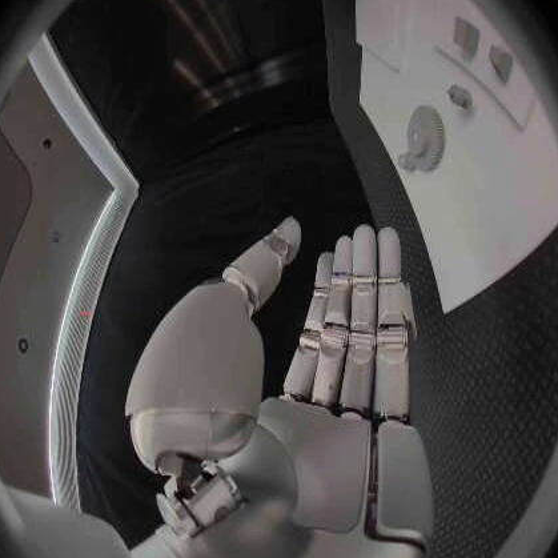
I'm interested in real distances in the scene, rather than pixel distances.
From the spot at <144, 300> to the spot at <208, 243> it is 505 millimeters.
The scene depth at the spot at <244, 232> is 886 millimeters.
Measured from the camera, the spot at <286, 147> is 1051 millimeters away.
